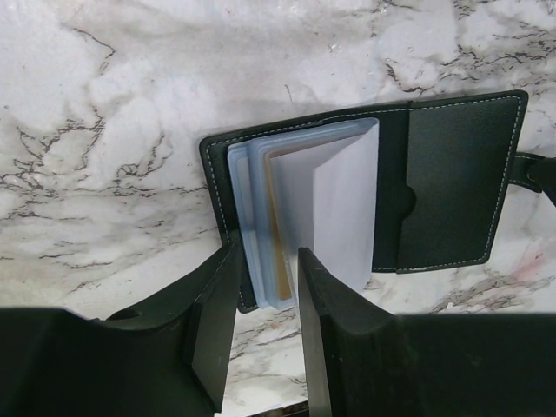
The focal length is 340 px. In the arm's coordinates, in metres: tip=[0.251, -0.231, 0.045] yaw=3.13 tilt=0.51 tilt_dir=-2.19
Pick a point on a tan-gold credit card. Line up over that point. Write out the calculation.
Tan-gold credit card: at (276, 252)
Spot straight below the gripper: (255, 235)
Gap right in the image ≈ 0.009 m
Gap up in the image ≈ -0.010 m
Image right, in the arm's axes = (cos(yaw), sin(yaw)) = (cos(3.13), sin(3.13)) = (-1.000, 0.012)
Image up, in the arm's axes = (-sin(yaw), cos(yaw)) = (-0.012, -1.000)
Move = gap right × image right + gap up × image up = 0.009 × (-1.000, 0.012) + (-0.010) × (-0.012, -1.000) = (-0.009, 0.010) m
New position = tip + move = (0.251, -0.231) + (-0.009, 0.010) = (0.242, -0.221) m
Distance to move = √((-0.009)² + 0.010²) = 0.013 m
Lined up before moving (within 0.02 m)? 0.013 < 0.02, so yes
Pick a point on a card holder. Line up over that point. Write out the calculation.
Card holder: at (452, 174)
Spot straight below the gripper: (255, 235)
Gap right in the image ≈ 0.105 m
Gap up in the image ≈ 0.022 m
Image right, in the arm's axes = (cos(yaw), sin(yaw)) = (cos(3.13), sin(3.13)) = (-1.000, 0.012)
Image up, in the arm's axes = (-sin(yaw), cos(yaw)) = (-0.012, -1.000)
Move = gap right × image right + gap up × image up = 0.105 × (-1.000, 0.012) + 0.022 × (-0.012, -1.000) = (-0.105, -0.021) m
New position = tip + move = (0.251, -0.231) + (-0.105, -0.021) = (0.146, -0.252) m
Distance to move = √((-0.105)² + (-0.021)²) = 0.107 m
Lined up before moving (within 0.02 m)? 0.107 ≥ 0.02, so no
